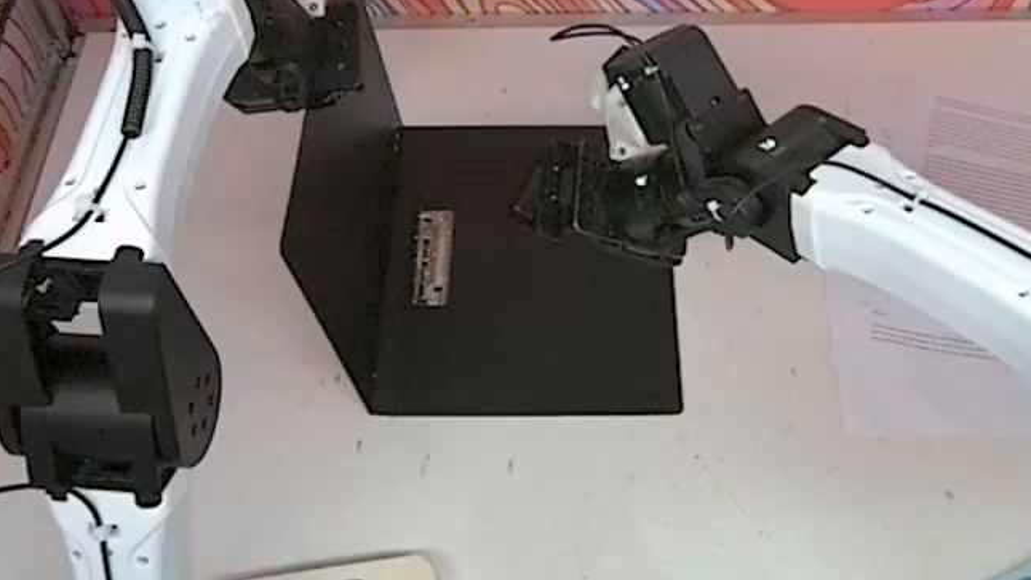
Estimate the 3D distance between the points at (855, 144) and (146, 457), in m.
0.404
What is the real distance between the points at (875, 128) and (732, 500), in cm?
41.4
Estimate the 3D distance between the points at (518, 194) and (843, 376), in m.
0.326
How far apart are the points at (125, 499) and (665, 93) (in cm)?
36.9
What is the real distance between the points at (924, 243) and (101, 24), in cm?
97.4
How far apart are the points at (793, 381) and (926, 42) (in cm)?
46.5
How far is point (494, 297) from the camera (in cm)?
102.0
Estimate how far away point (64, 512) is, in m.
0.578
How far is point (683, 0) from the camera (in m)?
1.278
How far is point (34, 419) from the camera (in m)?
0.558
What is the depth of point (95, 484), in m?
0.579
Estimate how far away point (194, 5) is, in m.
0.629
